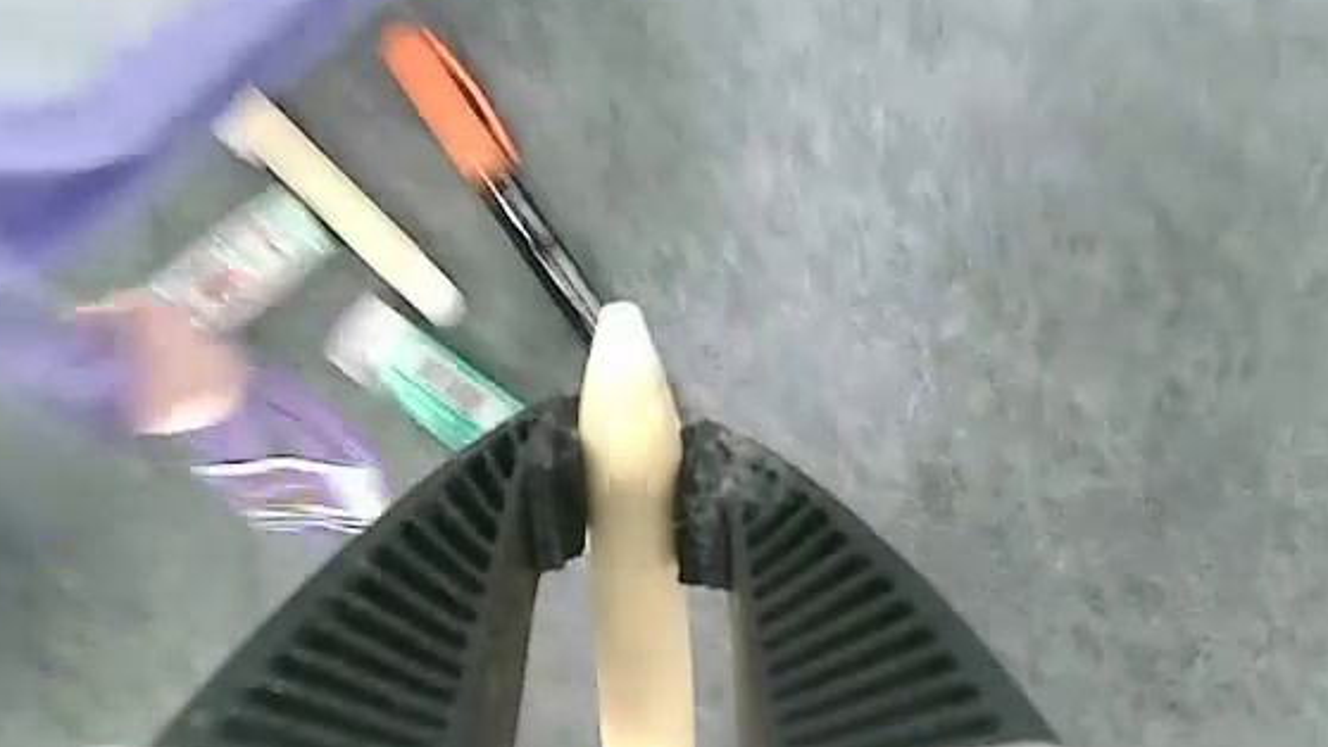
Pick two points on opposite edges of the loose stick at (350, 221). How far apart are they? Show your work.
Real size: about 7.9 cm
Edge pixels: (234, 108), (453, 322)
Size in the image = sqrt((453 - 234)^2 + (322 - 108)^2) = 306 px
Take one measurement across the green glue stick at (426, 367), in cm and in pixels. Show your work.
Real size: about 1.9 cm
Edge pixels: (400, 406), (442, 346)
Size in the image = sqrt((442 - 400)^2 + (406 - 346)^2) = 73 px
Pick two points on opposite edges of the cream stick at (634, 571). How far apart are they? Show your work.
Real size: about 1.1 cm
Edge pixels: (589, 574), (677, 569)
Size in the image = sqrt((677 - 589)^2 + (574 - 569)^2) = 88 px
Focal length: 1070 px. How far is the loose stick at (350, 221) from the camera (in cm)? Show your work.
Depth = focal length * real size / size in the image = 1070 * 7.9 / 306 = 27.6 cm
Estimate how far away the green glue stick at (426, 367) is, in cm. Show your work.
Depth = focal length * real size / size in the image = 1070 * 1.9 / 73 = 27.8 cm
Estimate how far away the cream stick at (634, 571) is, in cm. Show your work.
Depth = focal length * real size / size in the image = 1070 * 1.1 / 88 = 13.4 cm
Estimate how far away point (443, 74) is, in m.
0.29
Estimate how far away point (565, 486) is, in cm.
11.8
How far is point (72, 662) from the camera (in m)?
0.27
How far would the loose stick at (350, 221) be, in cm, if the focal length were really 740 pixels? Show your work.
Depth = focal length * real size / size in the image = 740 * 7.9 / 306 = 19.1 cm
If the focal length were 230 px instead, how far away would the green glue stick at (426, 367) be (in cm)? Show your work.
Depth = focal length * real size / size in the image = 230 * 1.9 / 73 = 6.0 cm
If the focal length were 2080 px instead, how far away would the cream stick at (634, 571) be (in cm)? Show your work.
Depth = focal length * real size / size in the image = 2080 * 1.1 / 88 = 26.0 cm
